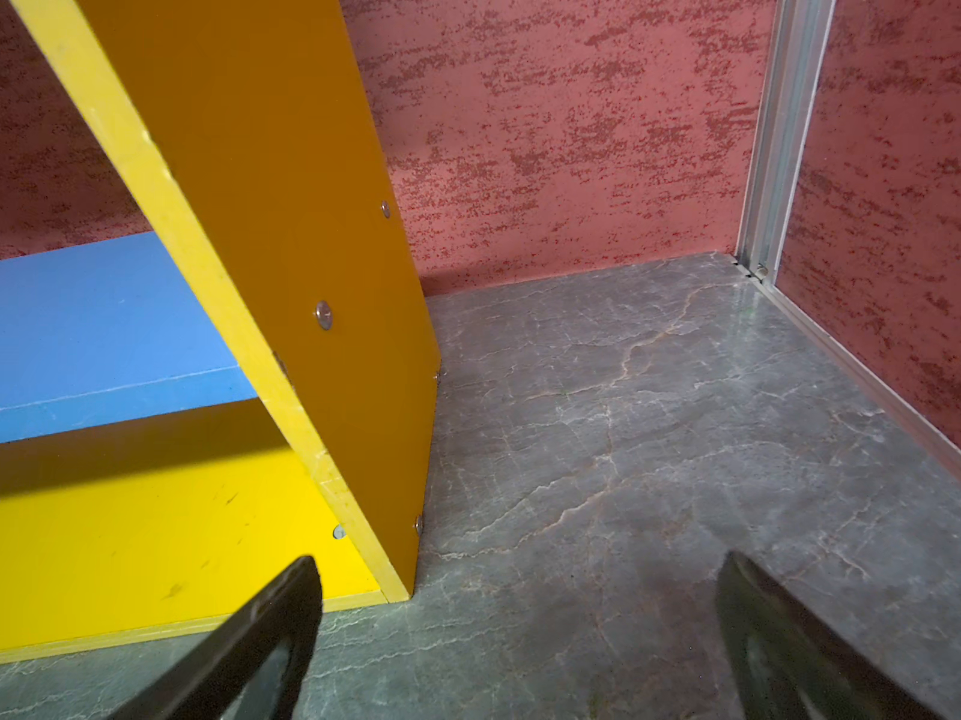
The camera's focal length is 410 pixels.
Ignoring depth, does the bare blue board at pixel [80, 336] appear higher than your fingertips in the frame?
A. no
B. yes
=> B. yes
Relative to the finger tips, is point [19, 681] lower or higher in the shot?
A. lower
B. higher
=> A. lower
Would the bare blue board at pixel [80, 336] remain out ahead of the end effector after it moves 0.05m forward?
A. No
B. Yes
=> B. Yes
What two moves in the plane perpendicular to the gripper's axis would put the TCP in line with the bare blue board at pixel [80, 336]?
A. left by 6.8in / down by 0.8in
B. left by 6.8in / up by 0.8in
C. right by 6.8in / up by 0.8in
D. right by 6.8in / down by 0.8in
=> B. left by 6.8in / up by 0.8in
